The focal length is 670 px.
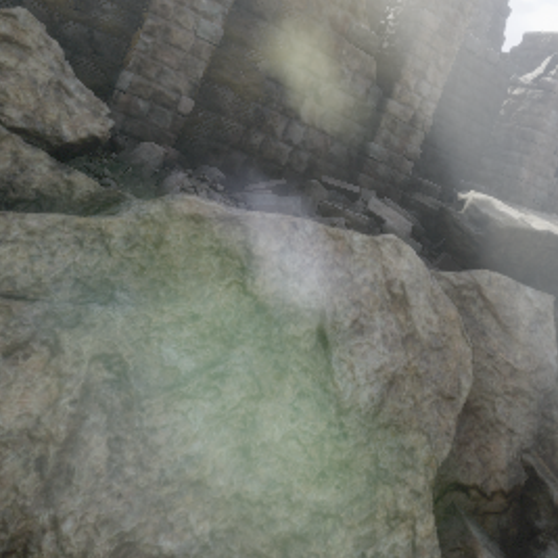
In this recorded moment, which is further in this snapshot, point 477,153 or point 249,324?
point 477,153

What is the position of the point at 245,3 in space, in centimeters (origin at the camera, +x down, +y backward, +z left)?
(-495, -1121, 59)

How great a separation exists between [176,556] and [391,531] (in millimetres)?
2412

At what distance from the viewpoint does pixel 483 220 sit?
11.5 metres

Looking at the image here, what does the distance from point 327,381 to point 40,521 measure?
3.16 m

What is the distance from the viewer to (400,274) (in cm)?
868

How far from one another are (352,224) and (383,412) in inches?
158

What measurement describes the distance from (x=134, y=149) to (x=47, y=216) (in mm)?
3394

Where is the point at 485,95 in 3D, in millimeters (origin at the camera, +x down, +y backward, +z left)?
(-6367, -21818, -7094)

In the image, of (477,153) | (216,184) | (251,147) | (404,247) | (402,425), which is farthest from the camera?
(477,153)

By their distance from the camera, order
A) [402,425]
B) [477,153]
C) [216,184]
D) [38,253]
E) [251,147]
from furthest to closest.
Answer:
[477,153] > [251,147] > [216,184] > [402,425] > [38,253]

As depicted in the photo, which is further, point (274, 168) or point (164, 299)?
point (274, 168)

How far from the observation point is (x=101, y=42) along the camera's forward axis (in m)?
10.3

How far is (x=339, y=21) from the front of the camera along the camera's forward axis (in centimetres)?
1232

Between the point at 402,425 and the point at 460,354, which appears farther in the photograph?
the point at 460,354

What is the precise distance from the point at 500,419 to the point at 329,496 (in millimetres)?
3241

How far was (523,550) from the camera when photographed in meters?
9.54

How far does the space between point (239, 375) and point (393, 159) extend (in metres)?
7.84

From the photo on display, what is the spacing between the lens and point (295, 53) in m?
12.1

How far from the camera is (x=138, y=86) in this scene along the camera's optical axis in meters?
10.5

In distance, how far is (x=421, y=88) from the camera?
1352 centimetres

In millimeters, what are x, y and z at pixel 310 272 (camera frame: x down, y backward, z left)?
(-150, -8095, -388)

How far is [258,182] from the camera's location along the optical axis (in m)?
12.7
